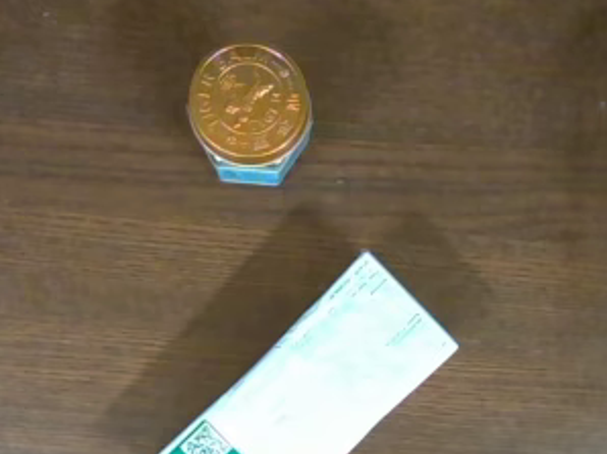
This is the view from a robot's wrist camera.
Query: Tell me the width of the gold lid in the real world. Reply in plain English.
Result: The width of the gold lid is 4cm.
Query: Estimate the distance between the camera and the gold lid. Reply in plain English.
Result: The camera is separated from the gold lid by 22cm.
